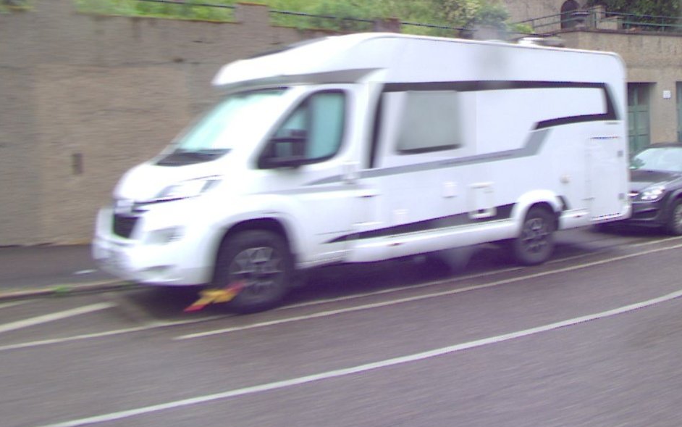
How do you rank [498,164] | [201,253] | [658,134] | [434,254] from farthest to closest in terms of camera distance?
1. [658,134]
2. [498,164]
3. [434,254]
4. [201,253]

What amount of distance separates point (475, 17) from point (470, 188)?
1007cm

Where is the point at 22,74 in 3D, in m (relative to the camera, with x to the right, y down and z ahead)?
(-4.25, -1.84, 10.25)

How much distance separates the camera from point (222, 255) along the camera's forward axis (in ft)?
21.6

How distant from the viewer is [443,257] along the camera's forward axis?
7778 mm

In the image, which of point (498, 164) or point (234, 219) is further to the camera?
point (498, 164)

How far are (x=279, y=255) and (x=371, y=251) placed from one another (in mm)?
962

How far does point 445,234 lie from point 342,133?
66.0 inches

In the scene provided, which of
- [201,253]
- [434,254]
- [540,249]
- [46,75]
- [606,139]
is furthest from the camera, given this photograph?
[46,75]

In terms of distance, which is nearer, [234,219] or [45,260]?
[234,219]

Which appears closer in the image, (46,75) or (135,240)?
(135,240)

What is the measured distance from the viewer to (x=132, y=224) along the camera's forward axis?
7167 millimetres

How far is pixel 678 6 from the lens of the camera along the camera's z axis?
2192 cm

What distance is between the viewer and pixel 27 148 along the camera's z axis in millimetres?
10337

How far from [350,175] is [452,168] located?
53.7 inches

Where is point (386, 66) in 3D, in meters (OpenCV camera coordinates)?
(0.49, -1.47, 7.36)

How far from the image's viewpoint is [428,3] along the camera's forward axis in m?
19.0

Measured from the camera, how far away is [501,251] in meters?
8.74

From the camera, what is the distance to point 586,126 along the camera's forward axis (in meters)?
9.20

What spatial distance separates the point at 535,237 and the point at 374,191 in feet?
8.50

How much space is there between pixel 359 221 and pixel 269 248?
38.9 inches

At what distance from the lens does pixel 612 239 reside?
33.8 ft

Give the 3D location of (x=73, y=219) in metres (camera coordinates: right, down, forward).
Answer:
(-3.63, 0.04, 10.55)
